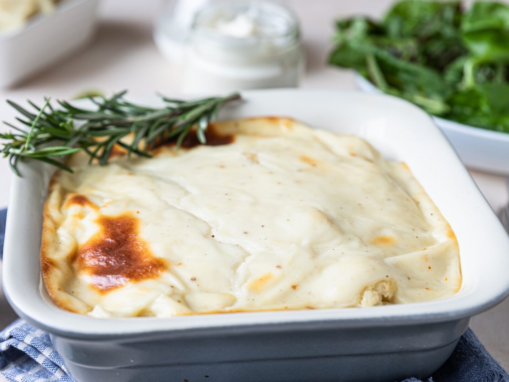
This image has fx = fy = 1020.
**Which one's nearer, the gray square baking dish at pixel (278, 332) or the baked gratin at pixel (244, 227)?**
The gray square baking dish.

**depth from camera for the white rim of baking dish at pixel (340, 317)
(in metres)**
Approximately 0.402 m.

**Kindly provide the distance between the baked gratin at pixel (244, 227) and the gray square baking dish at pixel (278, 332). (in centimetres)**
Approximately 7.9 cm.

